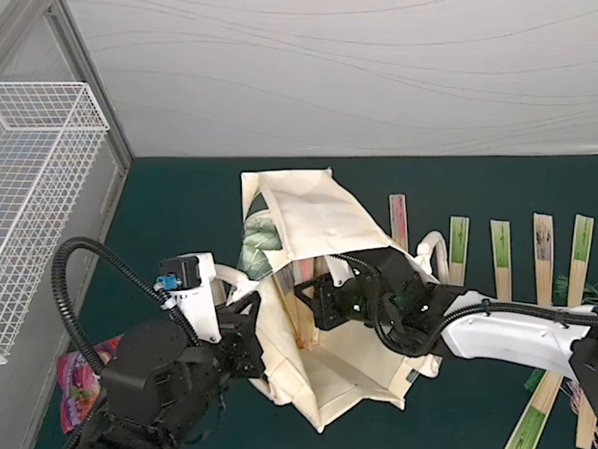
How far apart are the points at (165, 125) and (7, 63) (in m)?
0.386
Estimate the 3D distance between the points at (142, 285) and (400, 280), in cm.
28.9
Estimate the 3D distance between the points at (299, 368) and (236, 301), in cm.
12.3
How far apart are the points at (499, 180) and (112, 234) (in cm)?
76.7
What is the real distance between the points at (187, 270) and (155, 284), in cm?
3.2
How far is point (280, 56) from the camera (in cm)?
107.6
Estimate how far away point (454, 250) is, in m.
1.085
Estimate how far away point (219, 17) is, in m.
1.013
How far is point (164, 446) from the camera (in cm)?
51.2
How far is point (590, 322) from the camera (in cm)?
55.5
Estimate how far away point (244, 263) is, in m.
0.675
